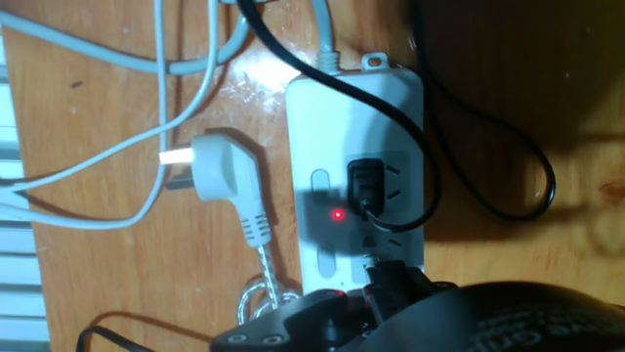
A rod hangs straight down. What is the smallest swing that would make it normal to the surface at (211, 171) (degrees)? 10°
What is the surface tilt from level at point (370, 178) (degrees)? 31°
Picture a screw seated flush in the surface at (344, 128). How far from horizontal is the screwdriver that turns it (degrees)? 89°
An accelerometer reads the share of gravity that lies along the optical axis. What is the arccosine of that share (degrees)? 16°
